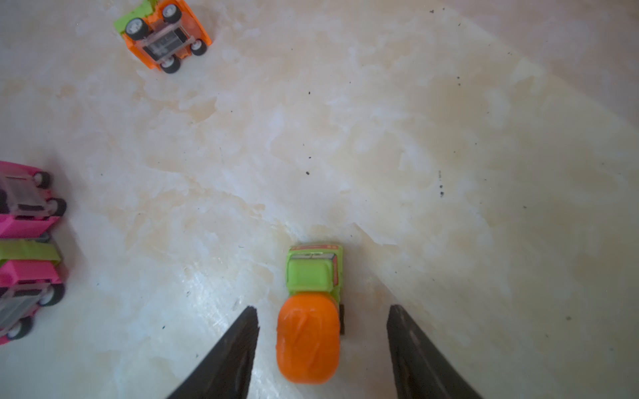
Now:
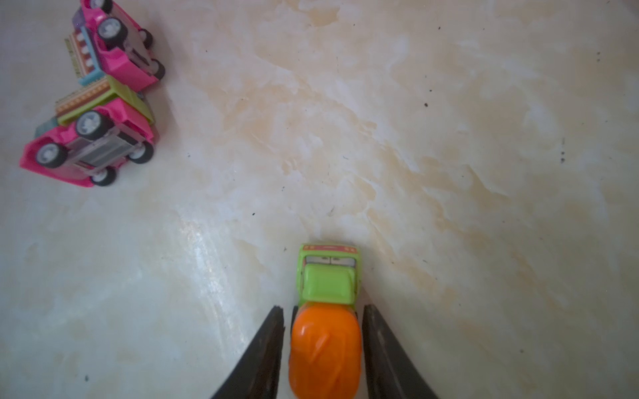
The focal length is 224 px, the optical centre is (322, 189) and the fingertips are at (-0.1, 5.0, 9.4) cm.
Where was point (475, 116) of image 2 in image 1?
[355, 172]
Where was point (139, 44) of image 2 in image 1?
[31, 192]
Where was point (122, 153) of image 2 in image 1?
[29, 305]
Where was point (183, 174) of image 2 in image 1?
[95, 303]
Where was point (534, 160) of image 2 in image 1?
[415, 201]
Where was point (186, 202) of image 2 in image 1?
[101, 333]
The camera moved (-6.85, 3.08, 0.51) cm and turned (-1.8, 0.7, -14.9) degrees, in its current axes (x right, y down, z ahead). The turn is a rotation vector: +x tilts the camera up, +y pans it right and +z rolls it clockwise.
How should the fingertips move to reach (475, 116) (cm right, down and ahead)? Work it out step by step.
Match in image 1: (355, 172)
Lens distortion: small
With the camera's turn undone = (355, 172) rotated by (1.8, -0.7, 14.9) degrees = (356, 174)
Parallax in x = 356 − 475 = -119 px
Pixels from centre = 356 − 322 = 34 px
Depth = (focal length × move right − pixels from centre × move ahead) / parallax = (224 × (-6.85) − 34 × 0.51) / (-119) = (-1534.4 − 17.34) / (-119) = -1551.74 / (-119) = 13.0 cm
Right of the camera ≈ 8.9 cm
Down from the camera ≈ -4.0 cm
From the fingertips = (right, down, depth) − fingertips = (8.9, -4.0, 13.0) − (-0.1, 5.0, 9.4) = (9.0, -9.0, 3.6) cm
Would the fingertips close on that exact spot? no
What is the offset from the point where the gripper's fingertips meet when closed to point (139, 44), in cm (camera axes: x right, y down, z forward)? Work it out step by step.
Match in image 1: (31, 192)
Lens distortion: small
With the camera's turn undone = (31, 192) rotated by (1.8, -0.7, 14.9) degrees = (32, 108)
Parallax in x = 32 − 139 = -107 px
Pixels from centre = 32 − 322 = -290 px
Depth = (focal length × move right − pixels from centre × move ahead) / parallax = (224 × (-6.85) − (-290) × 0.51) / (-107) = (-1534.4 − (-147.9)) / (-107) = -1386.5 / (-107) = 13.0 cm
Right of the camera ≈ -10.7 cm
Down from the camera ≈ -8.0 cm
From the fingertips = (right, down, depth) − fingertips = (-10.7, -8.0, 13.0) − (-0.1, 5.0, 9.4) = (-10.6, -13.0, 3.6) cm
Would the fingertips close on that exact spot? no
